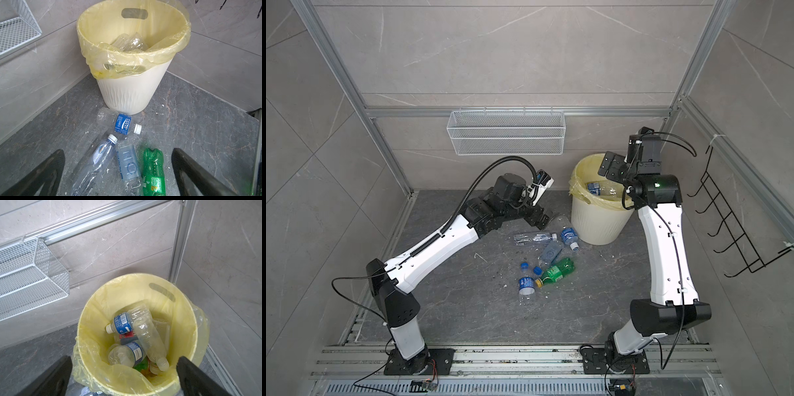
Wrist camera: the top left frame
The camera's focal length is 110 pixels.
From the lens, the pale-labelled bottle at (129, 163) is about 31.7 cm away.
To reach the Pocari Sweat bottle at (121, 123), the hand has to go right.
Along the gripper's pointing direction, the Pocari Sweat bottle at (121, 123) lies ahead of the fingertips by 23.0 cm.
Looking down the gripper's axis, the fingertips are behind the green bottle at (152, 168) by 12.7 cm.
